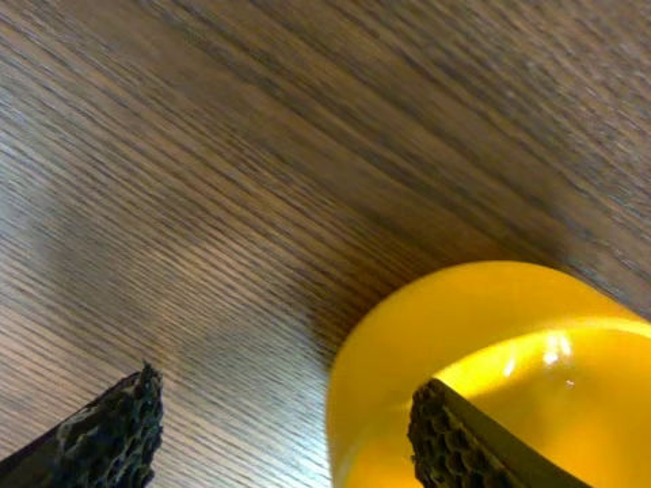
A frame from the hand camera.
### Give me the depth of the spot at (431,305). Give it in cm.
9.2 centimetres

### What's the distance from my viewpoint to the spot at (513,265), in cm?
10.0 centimetres

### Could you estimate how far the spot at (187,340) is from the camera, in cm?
9.9 centimetres

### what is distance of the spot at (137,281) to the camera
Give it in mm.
94 millimetres

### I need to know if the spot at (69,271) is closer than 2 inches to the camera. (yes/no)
no

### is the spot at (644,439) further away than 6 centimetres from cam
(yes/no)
yes

